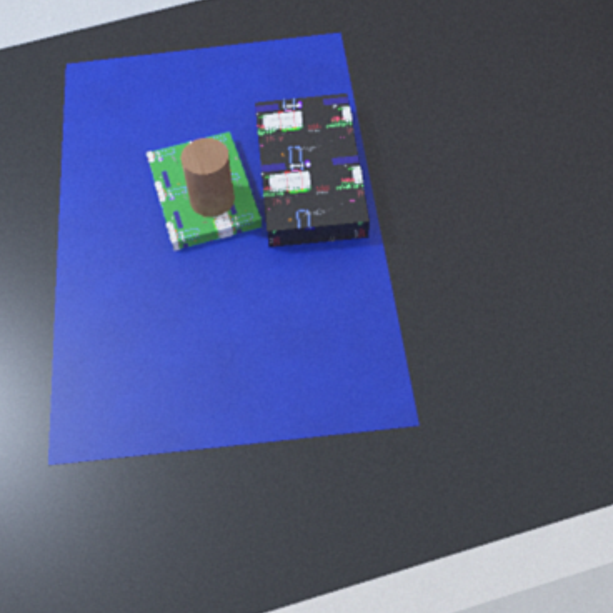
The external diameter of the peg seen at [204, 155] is 4.5 cm.
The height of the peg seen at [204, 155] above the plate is 6.5 cm.
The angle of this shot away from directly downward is 32°.
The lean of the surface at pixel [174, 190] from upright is 90°.
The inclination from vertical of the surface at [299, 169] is 90°.
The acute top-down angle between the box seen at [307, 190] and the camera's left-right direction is 84°.
